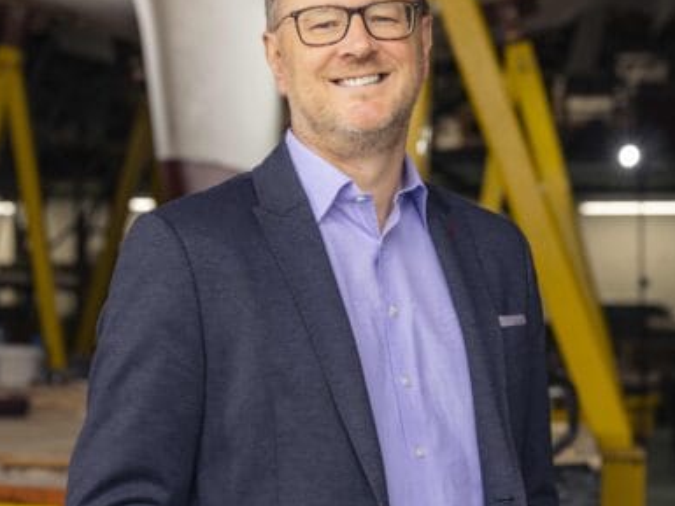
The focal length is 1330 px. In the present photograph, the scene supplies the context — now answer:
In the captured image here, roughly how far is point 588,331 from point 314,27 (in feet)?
13.1

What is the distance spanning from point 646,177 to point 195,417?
2252 cm

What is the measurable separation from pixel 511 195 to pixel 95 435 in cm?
397

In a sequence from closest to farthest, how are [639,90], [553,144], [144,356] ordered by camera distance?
[144,356]
[553,144]
[639,90]

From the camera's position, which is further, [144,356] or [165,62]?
[165,62]

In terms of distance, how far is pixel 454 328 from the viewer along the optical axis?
1816mm

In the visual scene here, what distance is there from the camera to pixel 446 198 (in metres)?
1.98

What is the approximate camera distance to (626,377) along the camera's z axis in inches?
642

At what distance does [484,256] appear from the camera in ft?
6.30

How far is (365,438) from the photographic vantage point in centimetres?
161

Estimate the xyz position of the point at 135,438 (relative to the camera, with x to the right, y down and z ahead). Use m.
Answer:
(-0.24, 0.22, 1.57)

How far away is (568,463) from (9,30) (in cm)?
481

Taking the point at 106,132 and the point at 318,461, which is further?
the point at 106,132

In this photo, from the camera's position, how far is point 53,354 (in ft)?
31.5

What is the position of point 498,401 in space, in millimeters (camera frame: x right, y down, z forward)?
(215, 201, 1804)

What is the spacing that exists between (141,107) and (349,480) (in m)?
9.79

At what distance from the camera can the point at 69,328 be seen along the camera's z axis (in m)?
22.0

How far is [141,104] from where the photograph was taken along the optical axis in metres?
11.1

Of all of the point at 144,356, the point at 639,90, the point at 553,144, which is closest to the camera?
the point at 144,356

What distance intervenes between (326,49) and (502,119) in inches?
144

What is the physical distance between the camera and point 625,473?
5130 mm

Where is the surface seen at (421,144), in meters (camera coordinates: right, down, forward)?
(0.42, -0.55, 6.85)
